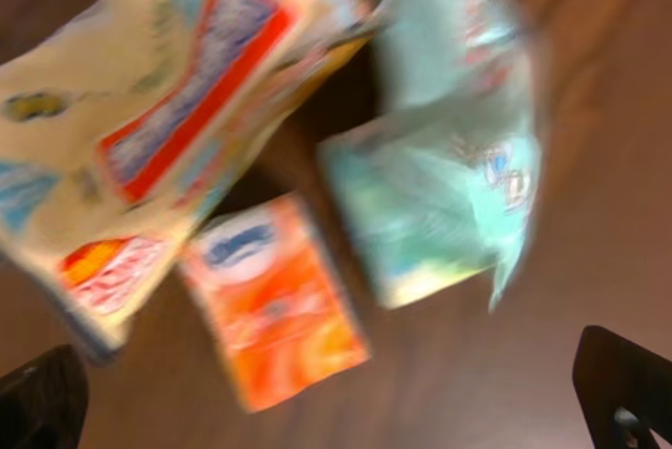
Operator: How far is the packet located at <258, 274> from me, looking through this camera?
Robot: 0.18m
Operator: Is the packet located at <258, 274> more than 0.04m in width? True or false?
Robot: true
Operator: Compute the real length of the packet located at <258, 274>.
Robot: 0.07m
